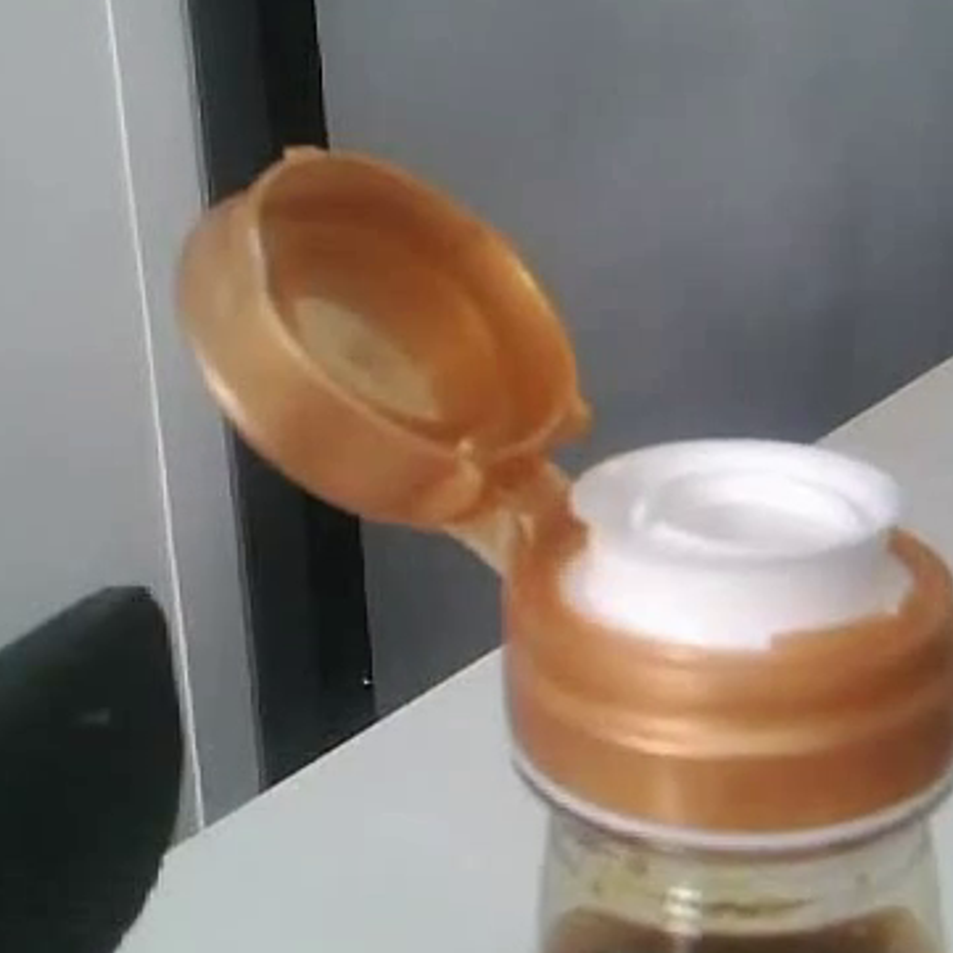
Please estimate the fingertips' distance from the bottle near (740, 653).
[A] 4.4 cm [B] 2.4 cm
[B] 2.4 cm
